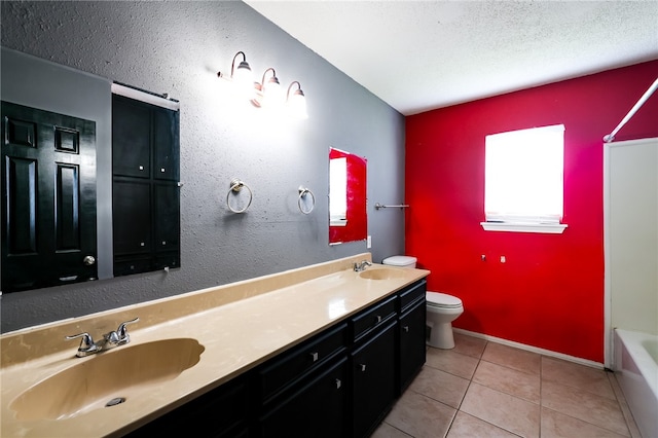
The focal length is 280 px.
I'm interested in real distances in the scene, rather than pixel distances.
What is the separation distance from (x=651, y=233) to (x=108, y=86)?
351cm

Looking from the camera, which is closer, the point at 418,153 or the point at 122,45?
the point at 122,45

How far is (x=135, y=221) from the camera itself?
1145mm

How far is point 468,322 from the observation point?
2.91 meters

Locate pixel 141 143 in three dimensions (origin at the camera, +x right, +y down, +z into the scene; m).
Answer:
(-0.79, -0.32, 1.16)

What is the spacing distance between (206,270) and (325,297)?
66 centimetres

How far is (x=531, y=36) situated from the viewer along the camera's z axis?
1.82 meters

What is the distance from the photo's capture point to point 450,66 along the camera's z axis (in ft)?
7.18

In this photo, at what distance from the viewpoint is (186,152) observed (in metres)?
1.30

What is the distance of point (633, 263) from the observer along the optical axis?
84.8 inches

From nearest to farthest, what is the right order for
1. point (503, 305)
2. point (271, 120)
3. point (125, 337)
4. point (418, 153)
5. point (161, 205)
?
point (125, 337) → point (161, 205) → point (271, 120) → point (503, 305) → point (418, 153)

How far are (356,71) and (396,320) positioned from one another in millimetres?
1937

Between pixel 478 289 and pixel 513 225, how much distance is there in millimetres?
726

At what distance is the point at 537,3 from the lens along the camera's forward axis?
155 centimetres

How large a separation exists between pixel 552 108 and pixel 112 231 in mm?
3307

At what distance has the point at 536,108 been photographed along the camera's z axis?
252cm

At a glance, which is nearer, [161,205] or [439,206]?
[161,205]

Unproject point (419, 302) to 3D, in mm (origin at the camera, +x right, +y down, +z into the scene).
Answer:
(703, 647, 2137)

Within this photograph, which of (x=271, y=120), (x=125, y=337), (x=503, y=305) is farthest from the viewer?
(x=503, y=305)

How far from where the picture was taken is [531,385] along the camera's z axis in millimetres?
2080

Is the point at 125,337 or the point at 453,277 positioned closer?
the point at 125,337

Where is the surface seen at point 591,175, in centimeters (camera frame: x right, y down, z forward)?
(219, -36, 230)

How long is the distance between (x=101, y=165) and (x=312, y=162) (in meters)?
1.22
